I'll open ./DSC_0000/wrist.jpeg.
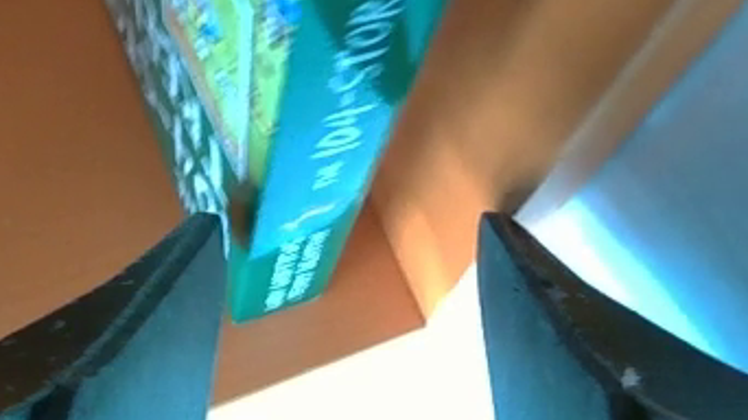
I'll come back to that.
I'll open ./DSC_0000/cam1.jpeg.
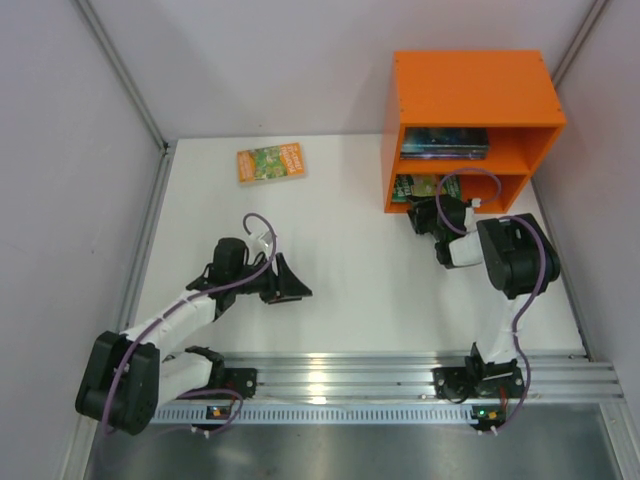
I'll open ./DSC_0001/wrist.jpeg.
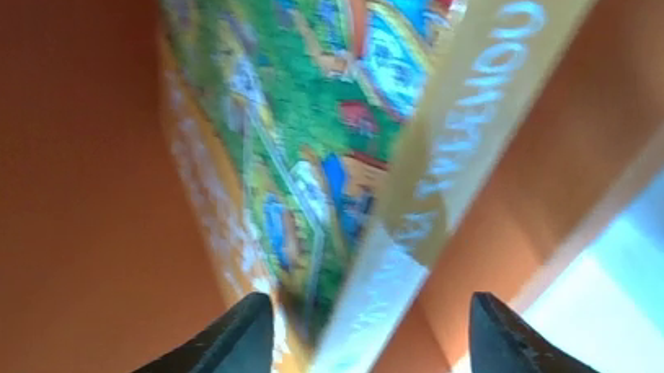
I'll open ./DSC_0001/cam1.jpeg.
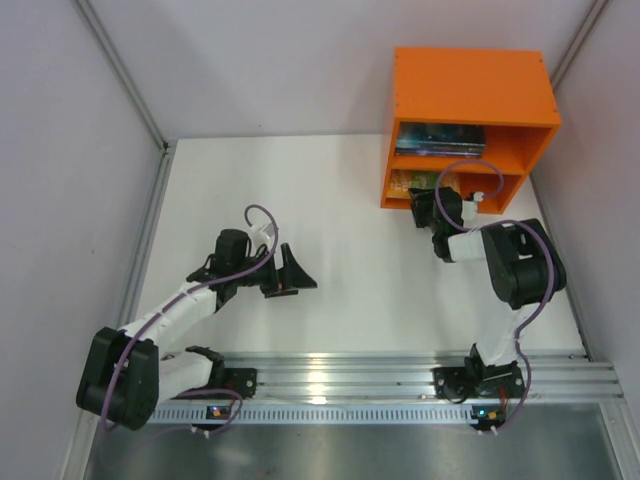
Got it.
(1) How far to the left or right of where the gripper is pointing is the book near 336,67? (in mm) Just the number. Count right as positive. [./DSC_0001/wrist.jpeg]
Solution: -5
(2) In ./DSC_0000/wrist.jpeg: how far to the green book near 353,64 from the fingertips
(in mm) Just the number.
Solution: 45
